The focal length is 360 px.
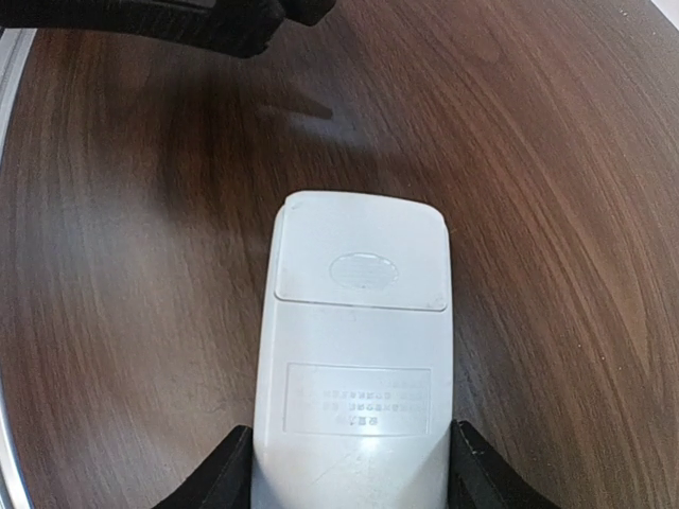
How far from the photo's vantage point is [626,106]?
0.177 metres

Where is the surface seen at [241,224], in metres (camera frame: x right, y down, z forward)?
(-0.037, -0.010, 0.124)

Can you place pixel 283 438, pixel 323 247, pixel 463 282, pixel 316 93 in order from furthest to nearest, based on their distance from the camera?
pixel 316 93
pixel 463 282
pixel 323 247
pixel 283 438

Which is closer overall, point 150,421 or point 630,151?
point 150,421

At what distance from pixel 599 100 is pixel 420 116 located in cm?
13.5

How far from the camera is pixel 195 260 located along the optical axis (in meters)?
0.118

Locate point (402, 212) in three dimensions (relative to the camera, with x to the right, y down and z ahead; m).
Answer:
(0.017, -0.012, 0.105)

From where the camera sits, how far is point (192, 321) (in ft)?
0.365

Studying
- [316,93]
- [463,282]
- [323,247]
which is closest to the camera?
[323,247]

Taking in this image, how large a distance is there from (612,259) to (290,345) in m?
0.149

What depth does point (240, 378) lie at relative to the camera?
10.8cm

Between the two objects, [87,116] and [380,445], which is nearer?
[380,445]

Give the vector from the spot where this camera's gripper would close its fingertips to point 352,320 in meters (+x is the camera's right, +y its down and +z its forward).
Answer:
(0.000, -0.037, 0.000)

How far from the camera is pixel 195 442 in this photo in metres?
0.099

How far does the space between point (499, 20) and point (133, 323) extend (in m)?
0.257

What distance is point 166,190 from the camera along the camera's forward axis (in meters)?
0.125

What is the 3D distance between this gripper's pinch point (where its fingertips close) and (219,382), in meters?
0.046

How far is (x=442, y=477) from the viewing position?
68 mm

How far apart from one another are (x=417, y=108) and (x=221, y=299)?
0.113 metres

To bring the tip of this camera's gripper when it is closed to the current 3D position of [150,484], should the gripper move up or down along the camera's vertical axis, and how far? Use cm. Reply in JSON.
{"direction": "down", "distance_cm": 2.3}

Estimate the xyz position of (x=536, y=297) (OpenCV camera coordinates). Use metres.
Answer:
(0.075, 0.018, 0.127)

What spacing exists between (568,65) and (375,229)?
7.62 inches

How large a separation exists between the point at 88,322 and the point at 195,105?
0.325 feet

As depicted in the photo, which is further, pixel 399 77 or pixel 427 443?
pixel 399 77

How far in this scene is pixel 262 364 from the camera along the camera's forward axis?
8.8 centimetres

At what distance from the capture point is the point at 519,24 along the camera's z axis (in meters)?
0.187

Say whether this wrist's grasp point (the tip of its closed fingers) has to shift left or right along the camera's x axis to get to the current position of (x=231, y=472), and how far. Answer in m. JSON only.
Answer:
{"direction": "left", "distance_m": 0.026}
